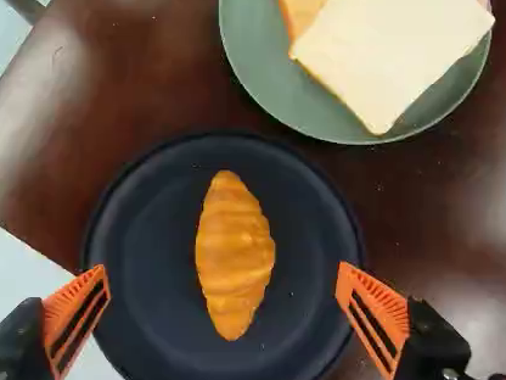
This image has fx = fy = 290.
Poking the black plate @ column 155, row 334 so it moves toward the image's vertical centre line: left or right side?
left
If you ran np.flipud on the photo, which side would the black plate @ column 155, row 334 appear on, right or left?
left
